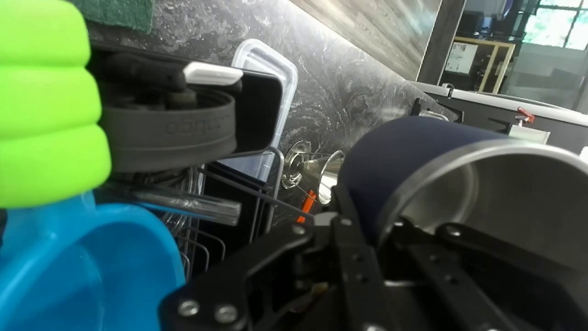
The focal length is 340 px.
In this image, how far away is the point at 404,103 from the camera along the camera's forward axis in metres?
1.23

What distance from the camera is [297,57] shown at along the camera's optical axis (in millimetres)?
568

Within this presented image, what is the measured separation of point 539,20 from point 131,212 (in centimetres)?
552.7

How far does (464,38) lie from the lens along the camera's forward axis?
464.8 cm

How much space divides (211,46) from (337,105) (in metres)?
0.40

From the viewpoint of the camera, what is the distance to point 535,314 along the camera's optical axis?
0.10m

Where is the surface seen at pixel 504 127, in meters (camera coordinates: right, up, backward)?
(0.866, 0.161, -1.386)

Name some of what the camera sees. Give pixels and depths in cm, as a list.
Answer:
- lime-green handle [50, 105]: 9.1 cm
- thermos [394, 147]: 14.9 cm
- teal cup [133, 271]: 17.5 cm

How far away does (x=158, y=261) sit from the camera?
0.17 m

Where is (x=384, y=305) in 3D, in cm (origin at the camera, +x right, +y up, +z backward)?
(2.0, -3.1, -7.6)

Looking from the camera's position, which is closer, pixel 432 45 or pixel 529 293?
pixel 529 293

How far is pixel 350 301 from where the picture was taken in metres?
0.08

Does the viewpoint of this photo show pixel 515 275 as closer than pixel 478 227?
Yes

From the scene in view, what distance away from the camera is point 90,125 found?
0.11 m

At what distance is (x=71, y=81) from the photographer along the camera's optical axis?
97 mm

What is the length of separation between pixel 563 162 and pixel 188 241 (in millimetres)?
297

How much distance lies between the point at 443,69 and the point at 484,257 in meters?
5.22

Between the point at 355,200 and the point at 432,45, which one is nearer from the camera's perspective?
the point at 355,200
